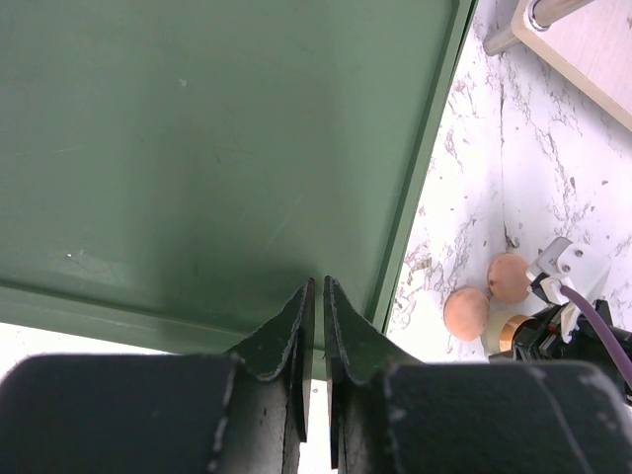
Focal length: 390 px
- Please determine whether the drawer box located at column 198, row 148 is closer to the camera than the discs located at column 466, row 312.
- Yes.
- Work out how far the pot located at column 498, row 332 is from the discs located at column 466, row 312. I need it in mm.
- Estimated: 54 mm.
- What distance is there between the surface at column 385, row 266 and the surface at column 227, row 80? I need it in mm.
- I'd say 93 mm.
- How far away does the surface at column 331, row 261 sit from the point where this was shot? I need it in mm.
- The surface at column 331, row 261 sits about 154 mm away.
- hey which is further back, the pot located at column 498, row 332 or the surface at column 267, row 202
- The pot located at column 498, row 332 is the farther one.
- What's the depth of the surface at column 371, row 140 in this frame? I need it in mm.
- About 158 mm.
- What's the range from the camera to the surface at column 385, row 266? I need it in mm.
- Its depth is about 160 mm.
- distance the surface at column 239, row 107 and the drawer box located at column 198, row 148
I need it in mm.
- Roughly 21 mm in a straight line.
